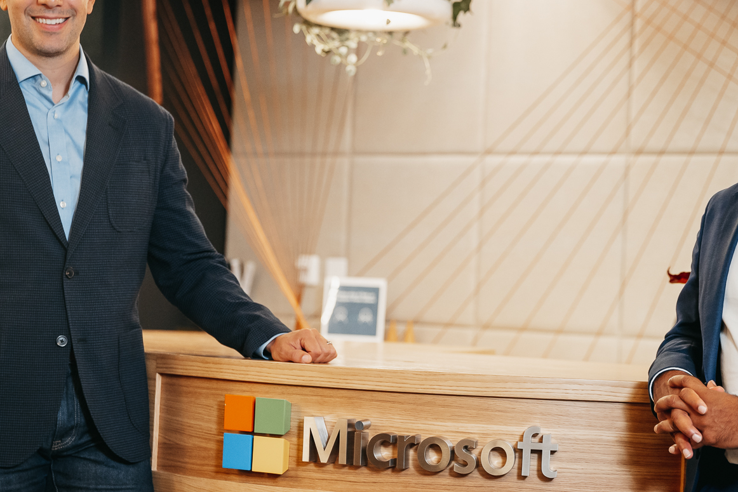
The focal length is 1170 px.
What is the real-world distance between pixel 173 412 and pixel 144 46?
10.4ft

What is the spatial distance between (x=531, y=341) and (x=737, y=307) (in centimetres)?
308

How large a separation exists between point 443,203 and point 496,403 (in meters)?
3.09

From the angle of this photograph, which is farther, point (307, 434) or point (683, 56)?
point (683, 56)

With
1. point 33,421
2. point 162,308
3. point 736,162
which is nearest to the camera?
point 33,421

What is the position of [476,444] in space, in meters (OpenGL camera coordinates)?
(0.21, -0.38, -2.25)

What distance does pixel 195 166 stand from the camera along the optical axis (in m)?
5.75

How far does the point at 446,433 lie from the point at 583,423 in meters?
0.27

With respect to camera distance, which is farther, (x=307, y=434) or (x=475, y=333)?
(x=475, y=333)

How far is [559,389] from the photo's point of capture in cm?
223

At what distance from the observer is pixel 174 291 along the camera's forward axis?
2.58 meters

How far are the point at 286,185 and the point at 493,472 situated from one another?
3.68m

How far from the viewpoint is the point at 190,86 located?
5.67 metres

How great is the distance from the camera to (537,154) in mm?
5066

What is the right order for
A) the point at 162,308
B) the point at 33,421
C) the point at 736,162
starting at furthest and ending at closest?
1. the point at 162,308
2. the point at 736,162
3. the point at 33,421

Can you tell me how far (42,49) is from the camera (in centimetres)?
228

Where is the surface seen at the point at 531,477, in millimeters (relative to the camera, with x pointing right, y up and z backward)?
(314, -447, -2237)

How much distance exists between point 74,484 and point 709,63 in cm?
328

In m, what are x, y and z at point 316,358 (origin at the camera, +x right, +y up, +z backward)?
(-0.11, -0.23, -2.44)

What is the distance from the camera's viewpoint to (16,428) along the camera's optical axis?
2175mm

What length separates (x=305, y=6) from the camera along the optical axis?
11.9 ft

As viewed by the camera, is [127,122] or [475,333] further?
[475,333]

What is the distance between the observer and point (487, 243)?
5181 mm
